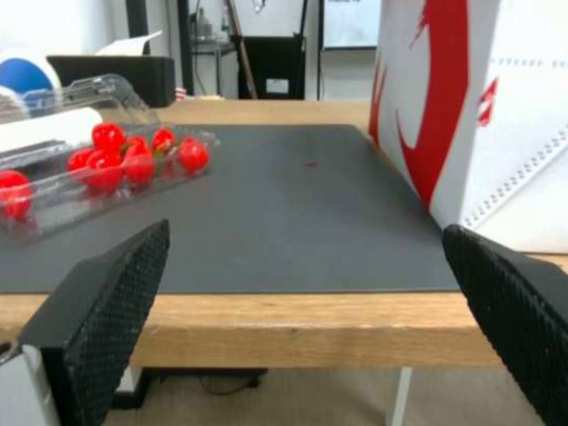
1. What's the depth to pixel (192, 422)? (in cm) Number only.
104.3
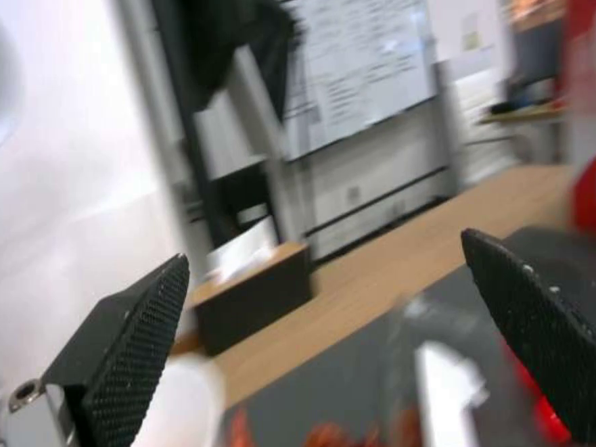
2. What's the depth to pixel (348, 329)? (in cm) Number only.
48.9
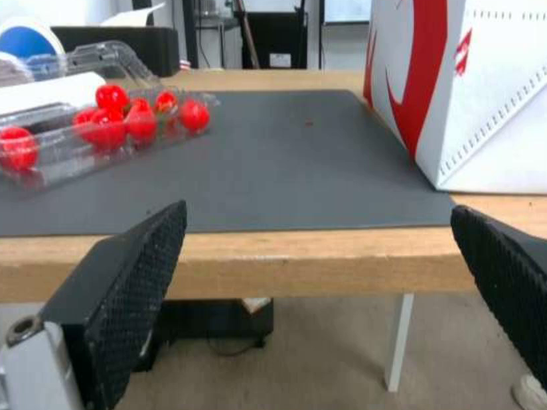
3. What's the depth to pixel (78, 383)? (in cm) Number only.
7.0
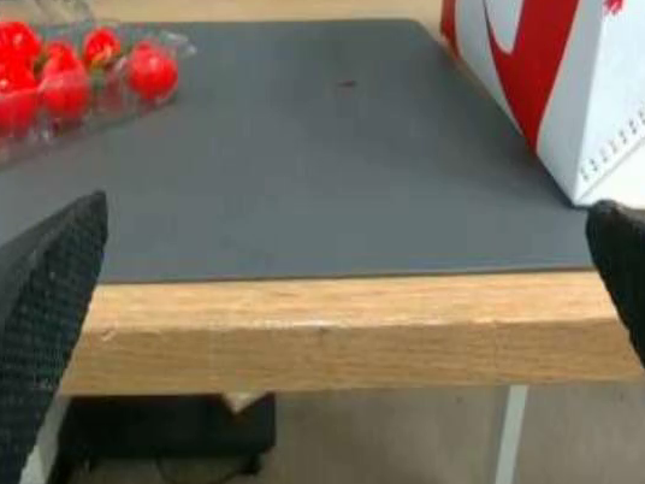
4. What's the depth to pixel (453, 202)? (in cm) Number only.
26.5
